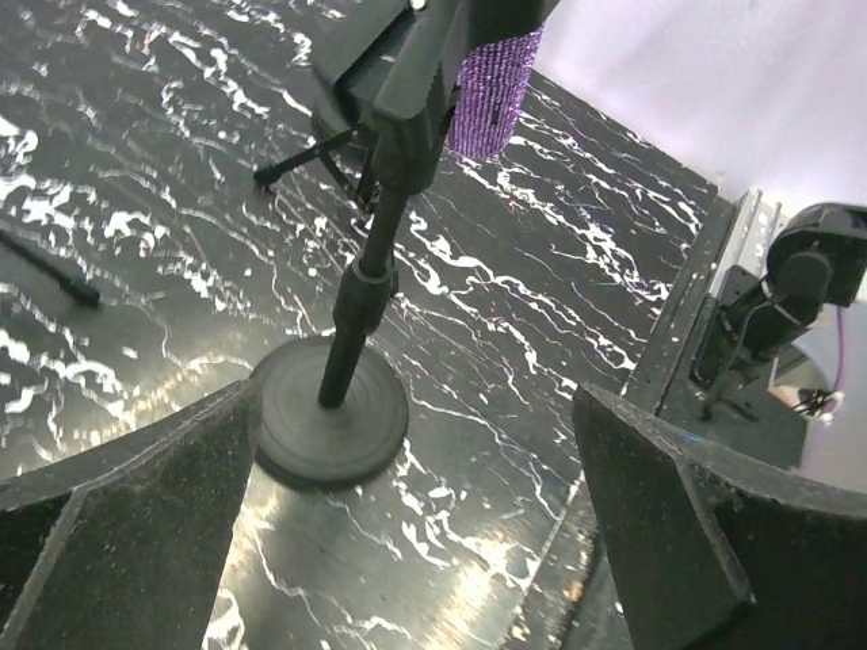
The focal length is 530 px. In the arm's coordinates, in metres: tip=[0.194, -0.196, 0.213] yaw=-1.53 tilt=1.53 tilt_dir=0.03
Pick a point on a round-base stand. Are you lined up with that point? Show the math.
Round-base stand: at (314, 446)
Going straight down, the gripper lands at: (322, 564)
Gap right in the image ≈ -0.014 m
Gap up in the image ≈ 0.063 m
Image right, in the arm's axes = (cos(yaw), sin(yaw)) = (cos(-1.53), sin(-1.53)) = (0.041, -0.999)
Image up, in the arm's axes = (-sin(yaw), cos(yaw)) = (0.999, 0.041)
Move = gap right × image right + gap up × image up = -0.014 × (0.041, -0.999) + 0.063 × (0.999, 0.041) = (0.062, 0.017) m
Target = tip + move = (0.194, -0.196) + (0.062, 0.017) = (0.256, -0.179) m
Distance to move = √(0.062² + 0.017²) = 0.064 m
Lined up (within 0.02 m)? 0.064 ≥ 0.02, so no
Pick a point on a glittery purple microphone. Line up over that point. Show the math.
Glittery purple microphone: at (495, 73)
Going straight down, the gripper lands at: (322, 564)
Gap right in the image ≈ 0.020 m
Gap up in the image ≈ 0.125 m
Image right, in the arm's axes = (cos(yaw), sin(yaw)) = (cos(-1.53), sin(-1.53)) = (0.041, -0.999)
Image up, in the arm's axes = (-sin(yaw), cos(yaw)) = (0.999, 0.041)
Move = gap right × image right + gap up × image up = 0.020 × (0.041, -0.999) + 0.125 × (0.999, 0.041) = (0.126, -0.015) m
Target = tip + move = (0.194, -0.196) + (0.126, -0.015) = (0.320, -0.211) m
Distance to move = √(0.126² + (-0.015)²) = 0.127 m
Lined up before moving (within 0.02 m)? 0.127 ≥ 0.02, so no
